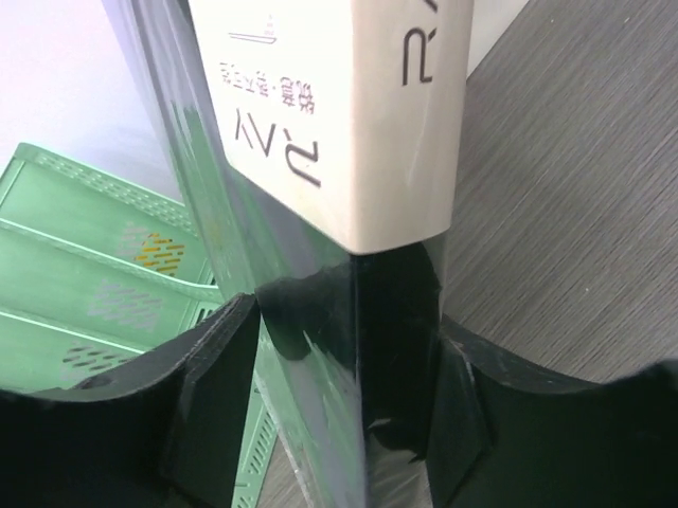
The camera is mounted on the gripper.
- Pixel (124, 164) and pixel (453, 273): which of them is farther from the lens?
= pixel (124, 164)
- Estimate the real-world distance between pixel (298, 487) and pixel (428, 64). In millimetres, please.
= 361
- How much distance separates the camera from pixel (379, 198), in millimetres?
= 69
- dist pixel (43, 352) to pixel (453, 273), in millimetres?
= 463
